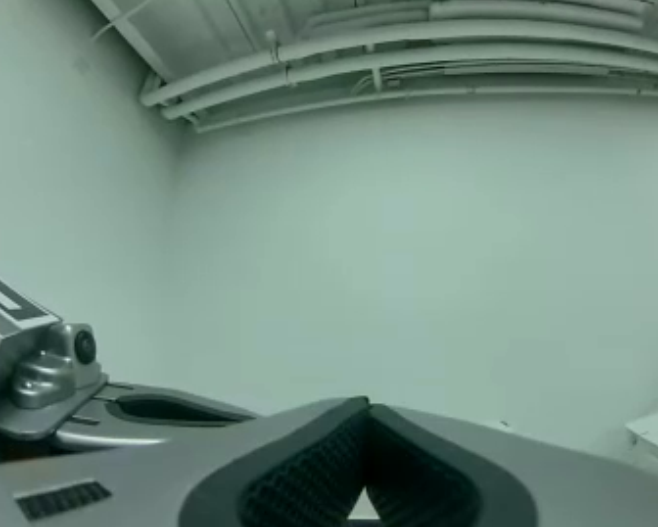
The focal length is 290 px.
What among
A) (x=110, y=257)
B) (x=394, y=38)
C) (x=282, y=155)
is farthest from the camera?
(x=282, y=155)

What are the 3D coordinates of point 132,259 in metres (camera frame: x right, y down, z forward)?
(-1.116, -0.018, 1.565)

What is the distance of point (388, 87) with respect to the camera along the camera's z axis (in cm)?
159.1

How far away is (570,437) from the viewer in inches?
42.24

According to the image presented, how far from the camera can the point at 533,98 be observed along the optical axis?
1.434 meters

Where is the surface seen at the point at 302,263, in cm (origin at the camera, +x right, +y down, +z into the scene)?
(-14.2, 0.0, 158.7)

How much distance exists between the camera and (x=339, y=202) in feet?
5.263

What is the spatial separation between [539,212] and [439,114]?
81.6 cm

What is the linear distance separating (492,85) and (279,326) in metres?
1.859

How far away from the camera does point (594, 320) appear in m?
1.150

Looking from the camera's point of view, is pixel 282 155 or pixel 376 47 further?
pixel 282 155

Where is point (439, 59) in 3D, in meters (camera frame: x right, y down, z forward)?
(0.555, -1.088, 1.307)

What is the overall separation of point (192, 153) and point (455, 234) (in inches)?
71.07

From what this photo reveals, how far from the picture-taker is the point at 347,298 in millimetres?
1491

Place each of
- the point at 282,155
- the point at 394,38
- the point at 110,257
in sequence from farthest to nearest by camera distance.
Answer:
1. the point at 282,155
2. the point at 110,257
3. the point at 394,38

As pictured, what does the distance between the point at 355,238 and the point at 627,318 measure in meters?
1.561

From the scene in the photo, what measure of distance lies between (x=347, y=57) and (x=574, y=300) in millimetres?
1760

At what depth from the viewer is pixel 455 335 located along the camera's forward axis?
1329 millimetres

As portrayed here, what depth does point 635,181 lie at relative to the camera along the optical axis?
3.889 ft

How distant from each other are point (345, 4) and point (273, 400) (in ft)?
7.127

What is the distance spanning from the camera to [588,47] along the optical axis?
3.472 ft

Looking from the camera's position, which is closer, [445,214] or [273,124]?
[445,214]
